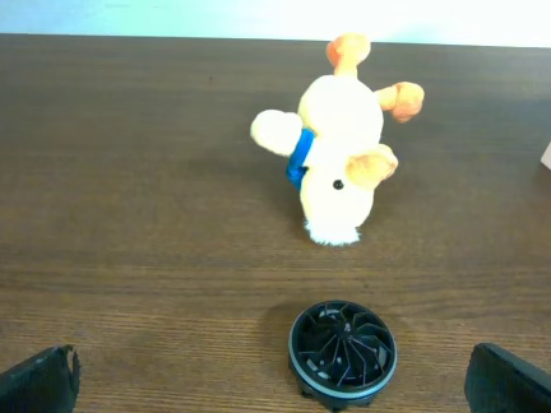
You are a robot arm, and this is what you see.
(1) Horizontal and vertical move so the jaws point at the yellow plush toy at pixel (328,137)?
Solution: 3.6 centimeters right / 0.2 centimeters up.
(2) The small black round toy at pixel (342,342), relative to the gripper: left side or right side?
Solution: Right.
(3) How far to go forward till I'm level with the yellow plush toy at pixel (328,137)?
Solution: 20.1 centimeters.
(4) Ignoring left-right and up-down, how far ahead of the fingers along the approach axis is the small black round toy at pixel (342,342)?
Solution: 8.1 centimeters.
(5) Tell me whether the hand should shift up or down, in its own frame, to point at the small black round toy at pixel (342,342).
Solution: Down.
